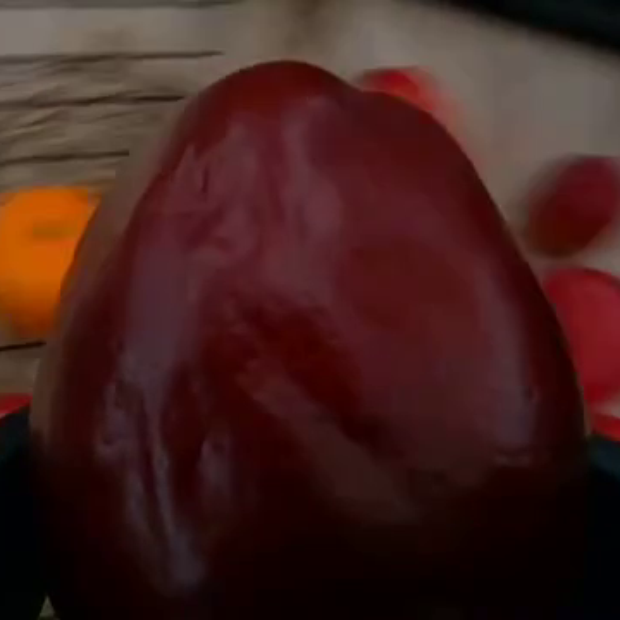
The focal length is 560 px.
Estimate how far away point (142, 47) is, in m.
0.390
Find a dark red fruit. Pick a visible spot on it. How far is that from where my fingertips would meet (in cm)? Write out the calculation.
Where the fingertips would meet: at (281, 412), depth ~ 11.0 cm
Dark red fruit: at (303, 345), depth ~ 6.2 cm
Ahead = object depth - fingertip depth = 6.2 - 11.0 = -4.8 cm
Right of the fingertips ~ -0.2 cm
Down from the fingertips ~ -1.6 cm
Distance = sqrt(ahead**2 + right**2 + down**2) = sqrt((-4.8)**2 + (-0.2)**2 + (-1.6)**2) = 5.1 cm
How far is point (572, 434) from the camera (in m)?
0.065
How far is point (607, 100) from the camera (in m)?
0.455
